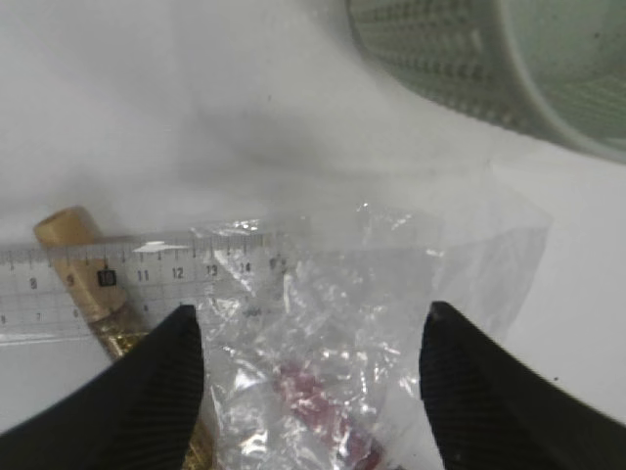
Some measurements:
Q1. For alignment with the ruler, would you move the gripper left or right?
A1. left

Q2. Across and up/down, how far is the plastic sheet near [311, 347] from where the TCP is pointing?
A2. 0.1 cm to the right and 4.9 cm down

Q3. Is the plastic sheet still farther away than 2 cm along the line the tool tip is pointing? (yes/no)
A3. yes

